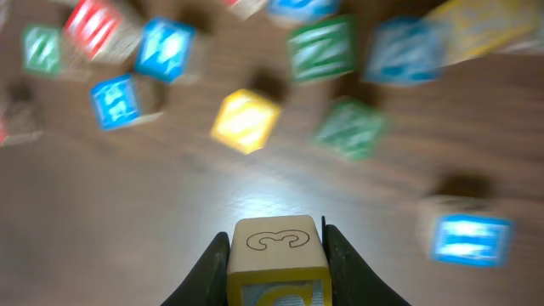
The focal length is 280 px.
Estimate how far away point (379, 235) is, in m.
0.199
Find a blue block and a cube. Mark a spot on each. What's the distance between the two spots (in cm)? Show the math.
Blue block: pixel (168, 36), depth ~ 17.1 cm
Cube: pixel (352, 127), depth ~ 15.8 cm
Offset across the image ~ 12.5 cm
Depth offset = 17.1 - 15.8 = 1.3 cm
Distance = sqrt(offset across the image**2 + depth offset**2) = sqrt(12.5**2 + 1.3**2) = 12.6 cm
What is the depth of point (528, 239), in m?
0.178
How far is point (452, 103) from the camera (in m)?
0.171
